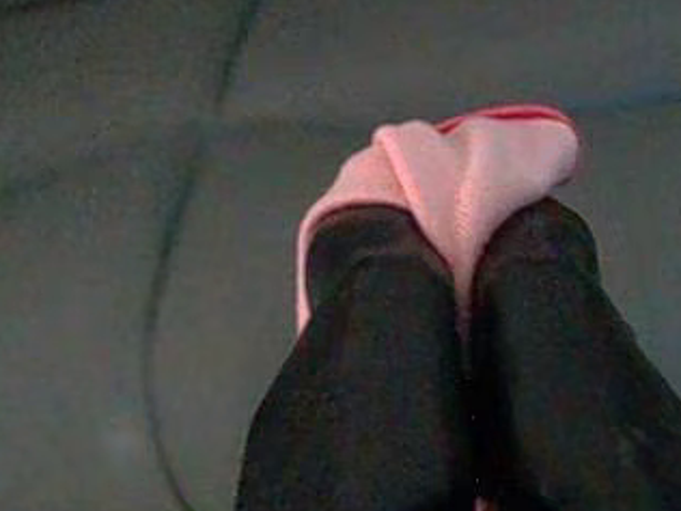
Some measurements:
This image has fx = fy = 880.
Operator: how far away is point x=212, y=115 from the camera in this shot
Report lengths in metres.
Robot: 0.586 metres
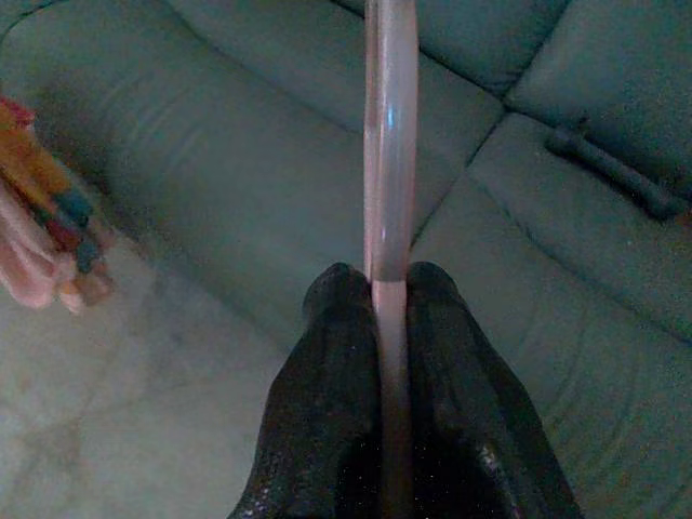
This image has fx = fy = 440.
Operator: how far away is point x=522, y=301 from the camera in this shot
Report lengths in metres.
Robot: 0.407 metres
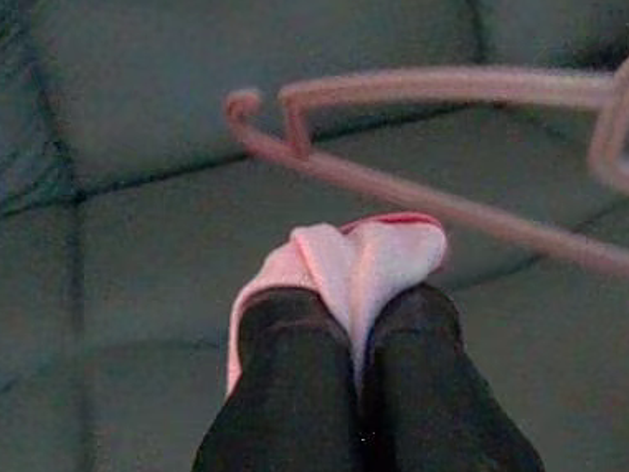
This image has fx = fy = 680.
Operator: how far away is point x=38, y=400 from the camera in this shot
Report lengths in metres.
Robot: 0.449 metres
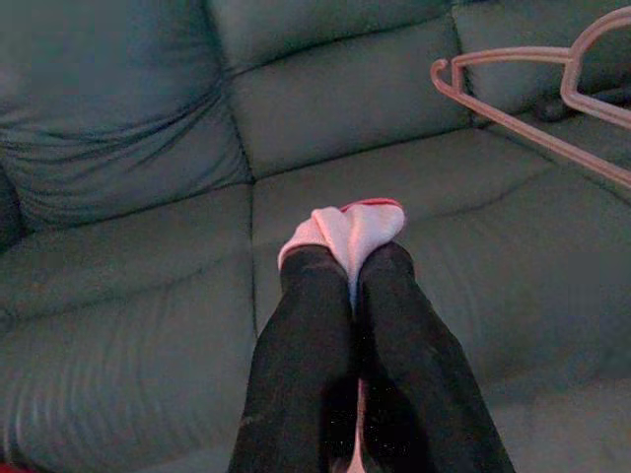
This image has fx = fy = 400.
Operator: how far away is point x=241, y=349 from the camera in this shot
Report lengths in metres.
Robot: 0.451 metres
